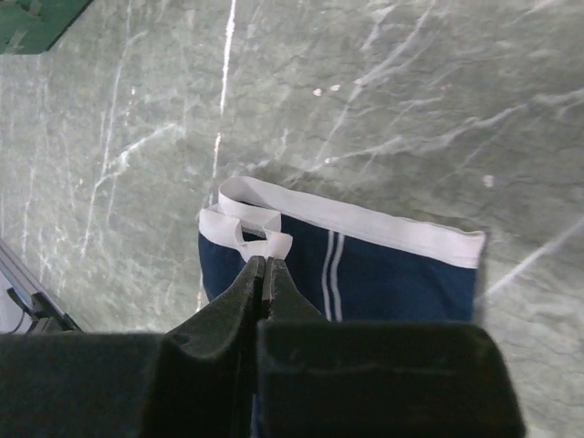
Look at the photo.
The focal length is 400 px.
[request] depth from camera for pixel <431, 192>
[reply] Approx. 0.181 metres
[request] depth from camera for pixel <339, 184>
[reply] Approx. 0.210 metres
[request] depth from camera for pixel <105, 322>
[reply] Approx. 0.444 metres
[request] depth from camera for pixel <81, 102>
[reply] Approx. 0.360 metres
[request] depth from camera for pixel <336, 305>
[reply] Approx. 0.223 metres
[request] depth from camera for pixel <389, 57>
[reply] Approx. 0.178 metres
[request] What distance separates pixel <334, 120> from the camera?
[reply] Approx. 0.203 metres
